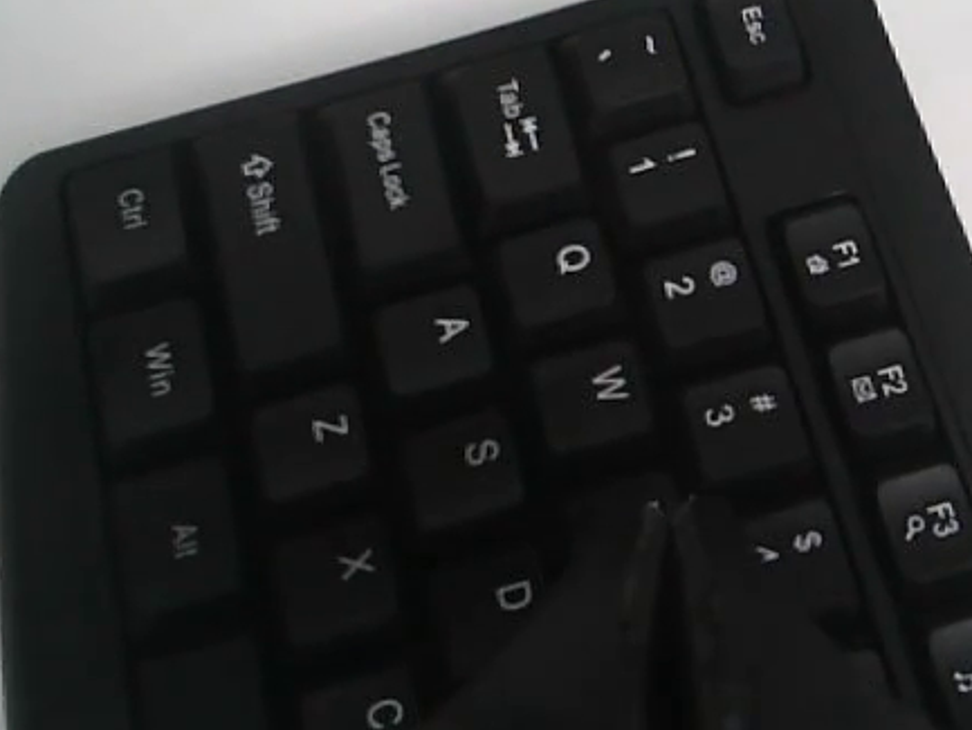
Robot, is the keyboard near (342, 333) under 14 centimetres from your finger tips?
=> yes
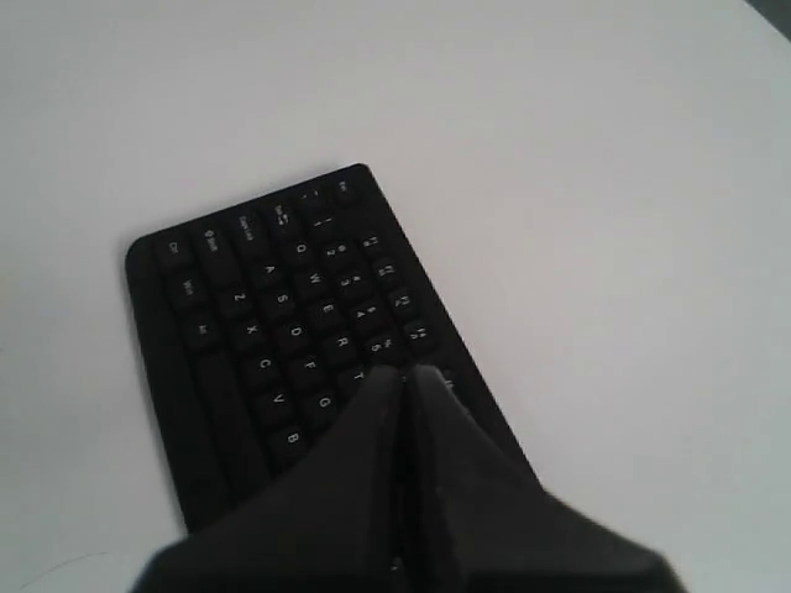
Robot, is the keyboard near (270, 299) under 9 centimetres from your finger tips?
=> no
